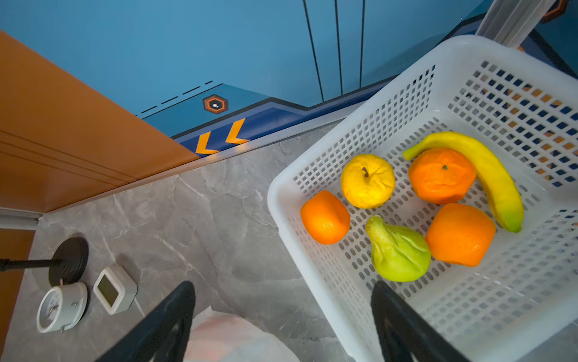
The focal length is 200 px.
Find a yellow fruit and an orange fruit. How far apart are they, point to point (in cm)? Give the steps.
Yellow fruit: at (368, 179), depth ≈ 28.1 cm
Orange fruit: at (326, 217), depth ≈ 28.0 cm
Offset in the image plane ≈ 7.7 cm
Depth offset = 28.1 - 28.0 = 0.1 cm
Straight-line distance = sqrt(offset in the image plane^2 + depth offset^2) = sqrt(7.7^2 + 0.1^2) = 7.7 cm
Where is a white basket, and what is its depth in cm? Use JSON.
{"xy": [478, 89], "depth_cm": 28.3}
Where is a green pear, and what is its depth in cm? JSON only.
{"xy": [400, 249], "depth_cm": 24.7}
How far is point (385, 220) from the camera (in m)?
0.320
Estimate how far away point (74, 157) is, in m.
0.432
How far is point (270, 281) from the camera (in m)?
0.352
